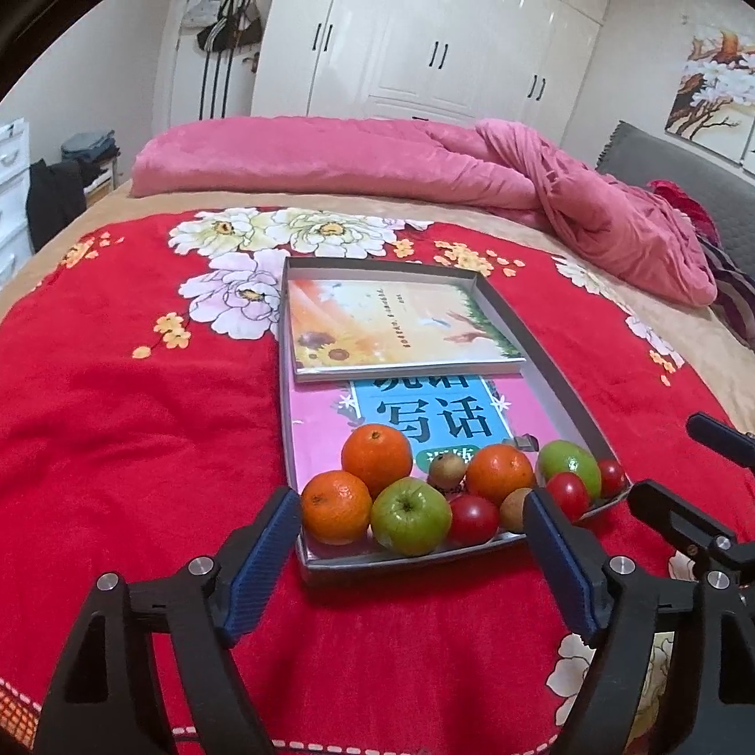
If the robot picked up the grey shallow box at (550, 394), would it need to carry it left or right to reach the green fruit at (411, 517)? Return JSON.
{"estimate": "left"}
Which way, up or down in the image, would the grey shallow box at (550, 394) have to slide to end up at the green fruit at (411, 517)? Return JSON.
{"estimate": "down"}
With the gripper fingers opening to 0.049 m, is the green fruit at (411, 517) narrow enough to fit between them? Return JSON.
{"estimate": true}
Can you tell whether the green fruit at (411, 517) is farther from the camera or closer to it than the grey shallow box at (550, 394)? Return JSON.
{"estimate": "closer"}
